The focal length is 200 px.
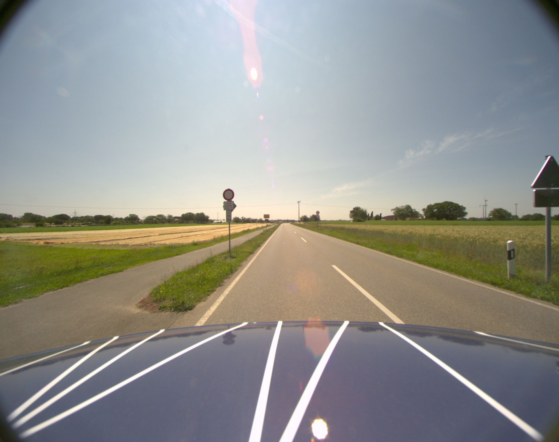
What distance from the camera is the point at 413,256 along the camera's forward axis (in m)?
8.51

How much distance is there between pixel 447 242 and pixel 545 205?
513cm

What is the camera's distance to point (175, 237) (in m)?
35.4

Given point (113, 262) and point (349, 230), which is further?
point (349, 230)

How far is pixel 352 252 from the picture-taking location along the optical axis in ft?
34.1

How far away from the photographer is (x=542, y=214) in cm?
455

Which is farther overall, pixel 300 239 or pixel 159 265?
pixel 300 239

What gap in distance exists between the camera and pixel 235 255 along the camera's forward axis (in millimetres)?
9227

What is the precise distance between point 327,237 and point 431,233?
10039 mm

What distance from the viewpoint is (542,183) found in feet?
14.8

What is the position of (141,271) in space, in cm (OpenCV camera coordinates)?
(-587, 202, 826)

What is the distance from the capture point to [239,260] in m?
8.41

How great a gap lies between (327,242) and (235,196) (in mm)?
8344

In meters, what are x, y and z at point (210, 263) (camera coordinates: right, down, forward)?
(-2.74, 1.56, 7.67)

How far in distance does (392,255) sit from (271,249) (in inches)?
255

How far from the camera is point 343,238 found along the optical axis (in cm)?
1742

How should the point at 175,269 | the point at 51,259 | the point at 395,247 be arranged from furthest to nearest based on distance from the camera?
the point at 51,259
the point at 395,247
the point at 175,269

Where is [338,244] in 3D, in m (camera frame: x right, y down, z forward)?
(4.11, 1.53, 13.95)

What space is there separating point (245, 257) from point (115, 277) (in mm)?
4855

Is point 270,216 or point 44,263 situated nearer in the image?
point 44,263

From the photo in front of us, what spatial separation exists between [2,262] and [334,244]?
29.0m

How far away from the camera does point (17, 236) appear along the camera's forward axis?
46.0 meters

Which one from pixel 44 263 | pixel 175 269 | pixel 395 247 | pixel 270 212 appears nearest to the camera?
pixel 175 269
